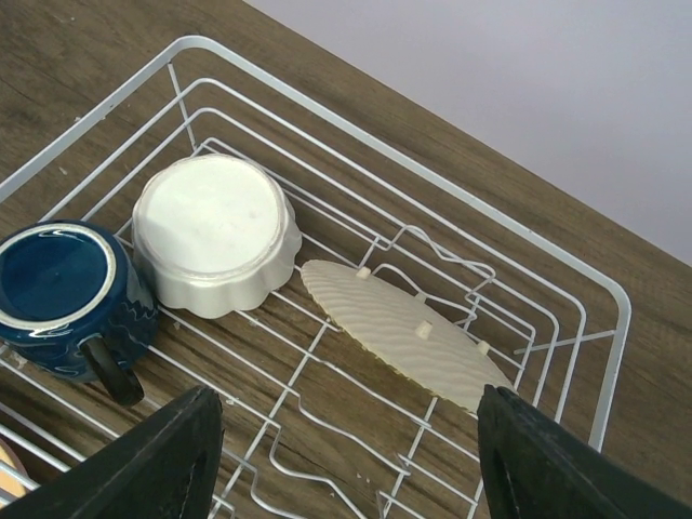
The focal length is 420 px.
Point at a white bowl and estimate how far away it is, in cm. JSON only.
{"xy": [217, 237], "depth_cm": 32.2}
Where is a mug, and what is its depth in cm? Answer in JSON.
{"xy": [78, 307], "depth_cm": 24.0}
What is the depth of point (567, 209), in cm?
49.7
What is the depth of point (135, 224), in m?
0.32
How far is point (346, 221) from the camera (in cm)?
42.6
